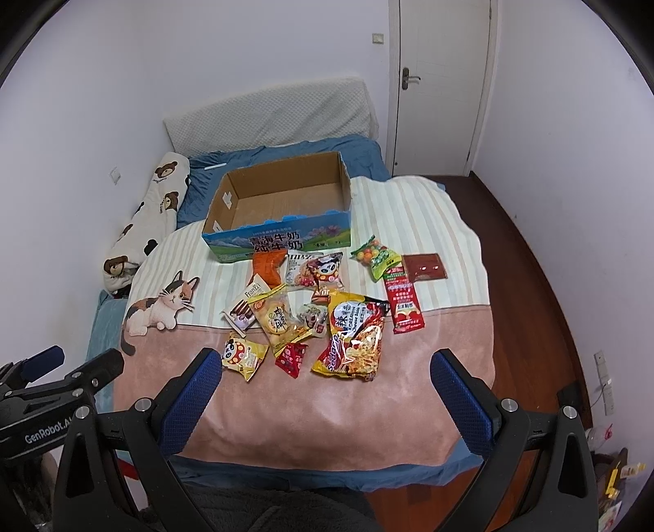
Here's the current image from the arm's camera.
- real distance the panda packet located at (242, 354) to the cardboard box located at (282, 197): 456 mm
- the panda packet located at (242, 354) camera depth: 461 mm
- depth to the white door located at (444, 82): 1341 mm
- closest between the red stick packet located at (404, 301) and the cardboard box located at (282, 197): the red stick packet
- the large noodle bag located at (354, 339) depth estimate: 439 mm
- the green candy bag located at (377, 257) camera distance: 510 mm
